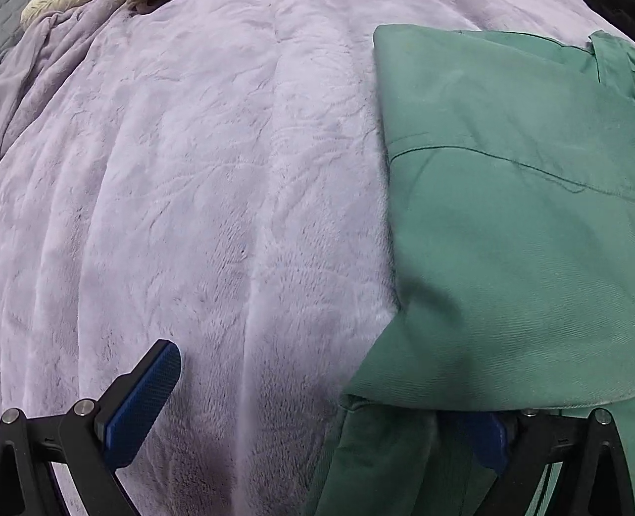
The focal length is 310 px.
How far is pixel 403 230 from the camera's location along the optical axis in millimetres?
111

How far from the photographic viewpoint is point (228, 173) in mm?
154

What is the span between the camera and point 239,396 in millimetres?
111

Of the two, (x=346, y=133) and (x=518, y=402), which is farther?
(x=346, y=133)

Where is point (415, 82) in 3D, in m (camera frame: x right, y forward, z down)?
(0.050, 0.131, -0.088)

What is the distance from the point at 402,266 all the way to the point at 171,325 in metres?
0.10

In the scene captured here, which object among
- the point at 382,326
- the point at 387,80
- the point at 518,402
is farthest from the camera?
the point at 387,80

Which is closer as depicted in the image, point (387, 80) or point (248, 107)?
point (387, 80)

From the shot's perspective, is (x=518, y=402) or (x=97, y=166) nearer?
(x=518, y=402)

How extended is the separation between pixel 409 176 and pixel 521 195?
4.8cm

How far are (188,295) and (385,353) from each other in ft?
0.29

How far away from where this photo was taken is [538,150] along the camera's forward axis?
105mm

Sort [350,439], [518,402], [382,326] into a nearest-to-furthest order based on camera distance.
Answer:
1. [518,402]
2. [350,439]
3. [382,326]

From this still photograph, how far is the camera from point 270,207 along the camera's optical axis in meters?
0.14

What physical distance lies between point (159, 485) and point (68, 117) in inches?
14.01

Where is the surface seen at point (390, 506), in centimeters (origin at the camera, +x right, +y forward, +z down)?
(2.6, 7.7, 8.6)

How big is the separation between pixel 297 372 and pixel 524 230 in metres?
0.10

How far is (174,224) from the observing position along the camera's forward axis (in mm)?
147

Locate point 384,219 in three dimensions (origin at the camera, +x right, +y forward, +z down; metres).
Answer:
(0.030, 0.132, -0.017)

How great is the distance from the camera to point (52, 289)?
0.457ft

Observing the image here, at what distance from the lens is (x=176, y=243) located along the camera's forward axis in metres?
0.14

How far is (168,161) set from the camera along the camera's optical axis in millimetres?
167
